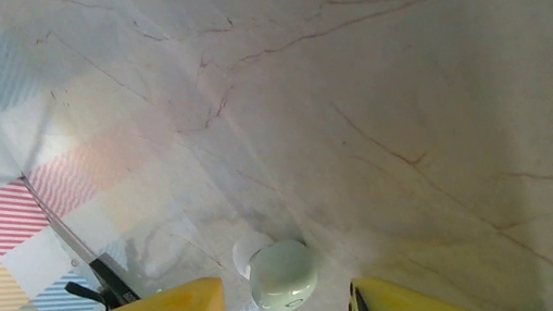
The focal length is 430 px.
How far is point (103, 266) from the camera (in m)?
0.405
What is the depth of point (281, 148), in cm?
8.8
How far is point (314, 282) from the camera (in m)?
0.103
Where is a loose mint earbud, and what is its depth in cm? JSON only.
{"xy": [283, 275], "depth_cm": 10.1}
